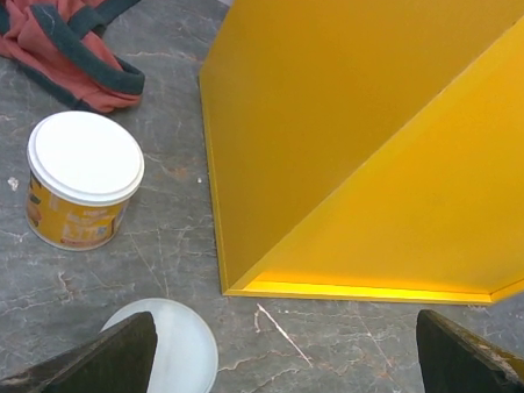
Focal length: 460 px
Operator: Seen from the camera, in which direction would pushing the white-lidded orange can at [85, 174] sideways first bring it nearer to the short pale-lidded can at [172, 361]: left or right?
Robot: Right
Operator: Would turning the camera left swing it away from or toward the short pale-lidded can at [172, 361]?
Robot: Toward
